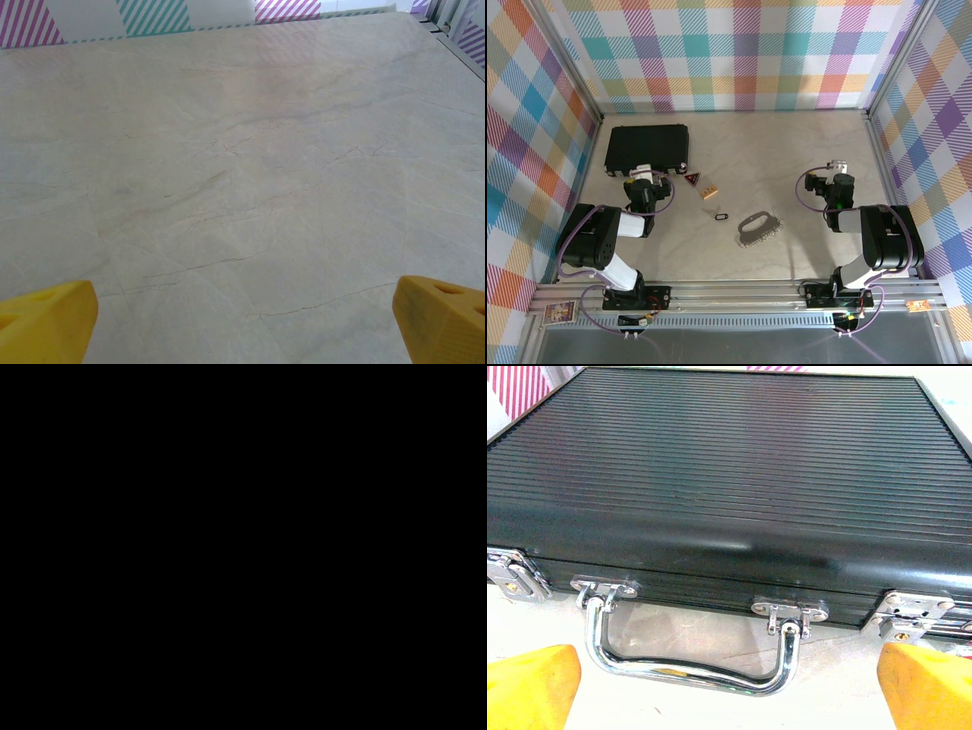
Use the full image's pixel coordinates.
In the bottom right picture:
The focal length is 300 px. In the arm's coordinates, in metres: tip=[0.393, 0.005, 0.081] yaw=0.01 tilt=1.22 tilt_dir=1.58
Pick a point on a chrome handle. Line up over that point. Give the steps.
Chrome handle: at (691, 669)
Spot straight below the gripper: (726, 717)
Error right in the picture ≈ -0.017 m
Error up in the picture ≈ 0.019 m
Picture right, in the arm's axes = (cos(yaw), sin(yaw)) = (cos(0.01), sin(0.01)) = (1.000, 0.010)
Picture up, in the arm's axes = (-sin(yaw), cos(yaw)) = (-0.010, 1.000)
Move = error right * picture right + error up * picture up = -0.017 * (1.000, 0.010) + 0.019 * (-0.010, 1.000) = (-0.017, 0.019) m
Goal = tip + move = (0.393, 0.005) + (-0.017, 0.019) = (0.376, 0.024) m
Length of the move = sqrt((-0.017)^2 + 0.019^2) = 0.025 m
Lined up before moving (within 0.02 m)? 0.025 >= 0.02, so no
